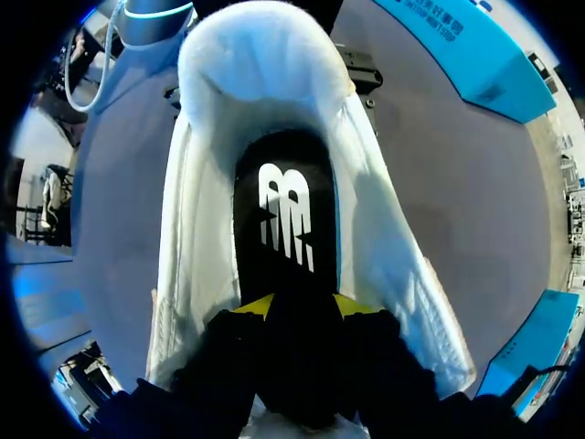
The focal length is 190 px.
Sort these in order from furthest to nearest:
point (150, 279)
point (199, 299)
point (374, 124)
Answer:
point (150, 279), point (374, 124), point (199, 299)

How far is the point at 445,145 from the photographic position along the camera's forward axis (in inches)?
5.80

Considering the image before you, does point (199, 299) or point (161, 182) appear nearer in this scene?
point (199, 299)

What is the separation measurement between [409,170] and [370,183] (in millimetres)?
110

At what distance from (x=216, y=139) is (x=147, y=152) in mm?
151

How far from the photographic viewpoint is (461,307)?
139mm

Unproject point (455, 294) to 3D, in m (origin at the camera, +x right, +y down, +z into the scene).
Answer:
(0.151, 0.070, 0.140)

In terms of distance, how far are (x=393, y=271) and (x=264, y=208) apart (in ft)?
0.232

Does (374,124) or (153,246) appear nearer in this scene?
(374,124)

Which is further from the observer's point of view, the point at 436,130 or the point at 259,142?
the point at 436,130

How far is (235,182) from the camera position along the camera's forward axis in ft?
0.337

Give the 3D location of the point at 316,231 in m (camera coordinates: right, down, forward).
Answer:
(0.006, 0.004, 0.101)

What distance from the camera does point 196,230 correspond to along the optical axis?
0.068m

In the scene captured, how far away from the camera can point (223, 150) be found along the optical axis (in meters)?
0.080

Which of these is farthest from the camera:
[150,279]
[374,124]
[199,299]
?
[150,279]

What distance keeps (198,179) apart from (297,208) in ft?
0.172

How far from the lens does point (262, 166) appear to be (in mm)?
102

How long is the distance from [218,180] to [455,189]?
20.0 centimetres

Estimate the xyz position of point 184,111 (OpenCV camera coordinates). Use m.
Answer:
(-0.040, -0.037, 0.046)

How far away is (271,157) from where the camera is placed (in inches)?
4.00

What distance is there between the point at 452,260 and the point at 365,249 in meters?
0.129

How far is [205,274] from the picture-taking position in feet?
0.246

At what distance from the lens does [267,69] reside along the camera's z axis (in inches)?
1.68
